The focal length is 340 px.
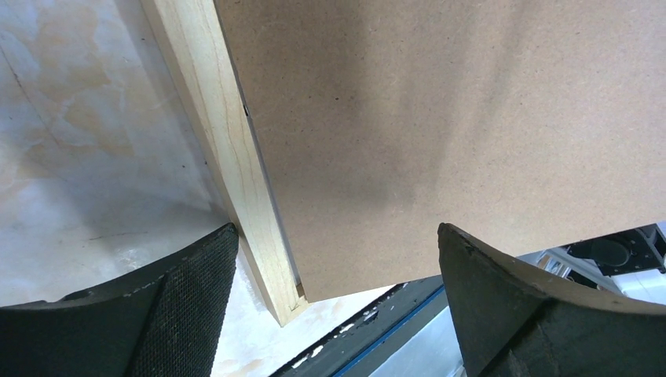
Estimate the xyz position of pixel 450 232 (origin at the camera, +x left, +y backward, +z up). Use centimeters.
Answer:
(-4.4, -13.4, -1.7)

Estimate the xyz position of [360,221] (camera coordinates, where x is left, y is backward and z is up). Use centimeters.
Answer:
(-1.1, -18.0, -1.7)

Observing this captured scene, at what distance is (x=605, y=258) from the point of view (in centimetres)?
42.9

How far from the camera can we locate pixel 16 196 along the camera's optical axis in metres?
0.097

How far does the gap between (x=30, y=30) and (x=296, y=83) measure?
3.03 inches

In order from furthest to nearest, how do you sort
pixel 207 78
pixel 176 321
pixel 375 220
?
pixel 375 220
pixel 207 78
pixel 176 321

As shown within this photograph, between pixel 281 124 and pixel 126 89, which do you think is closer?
pixel 126 89

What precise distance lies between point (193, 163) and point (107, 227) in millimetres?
36

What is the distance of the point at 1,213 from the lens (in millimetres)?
96

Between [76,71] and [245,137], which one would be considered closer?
[76,71]

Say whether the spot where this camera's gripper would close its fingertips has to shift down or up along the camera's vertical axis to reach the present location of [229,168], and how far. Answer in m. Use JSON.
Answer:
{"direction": "up", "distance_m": 0.027}

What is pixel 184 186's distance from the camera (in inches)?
5.10

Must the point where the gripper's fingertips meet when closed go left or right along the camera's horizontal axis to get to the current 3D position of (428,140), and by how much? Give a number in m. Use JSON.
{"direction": "right", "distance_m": 0.044}

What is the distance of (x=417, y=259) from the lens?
0.211m

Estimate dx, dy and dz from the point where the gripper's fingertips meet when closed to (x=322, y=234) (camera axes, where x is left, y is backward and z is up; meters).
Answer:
(0.008, -0.025, -0.004)

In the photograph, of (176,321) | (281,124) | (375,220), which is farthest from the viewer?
(375,220)

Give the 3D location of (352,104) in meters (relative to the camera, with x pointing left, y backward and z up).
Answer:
(-0.006, -0.145, 0.036)

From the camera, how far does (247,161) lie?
0.445 feet

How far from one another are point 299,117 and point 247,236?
5.6cm

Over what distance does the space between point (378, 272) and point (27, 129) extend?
17.2 cm

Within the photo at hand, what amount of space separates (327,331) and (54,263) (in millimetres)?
200

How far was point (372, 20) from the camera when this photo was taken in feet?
0.421

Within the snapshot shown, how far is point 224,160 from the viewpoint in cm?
12.8

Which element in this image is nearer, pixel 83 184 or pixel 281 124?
pixel 83 184

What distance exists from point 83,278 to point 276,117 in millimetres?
91

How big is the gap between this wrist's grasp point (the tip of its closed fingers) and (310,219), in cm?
2.3

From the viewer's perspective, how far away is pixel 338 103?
0.142 metres
